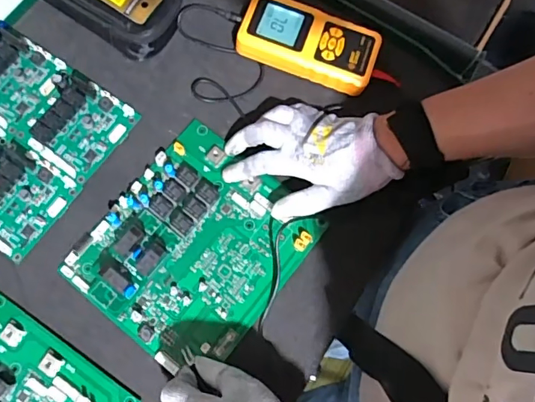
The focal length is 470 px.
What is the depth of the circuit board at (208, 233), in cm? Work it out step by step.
Opposite edges: (284, 179), (139, 345)
Physical span ~ 20.5 cm
Span in pixels = sqrt((284 - 139)**2 + (345 - 179)**2) = 220 px
Depth = focal length * physical span / span in pixels = 470 * 20.5 / 220 = 43.8 cm
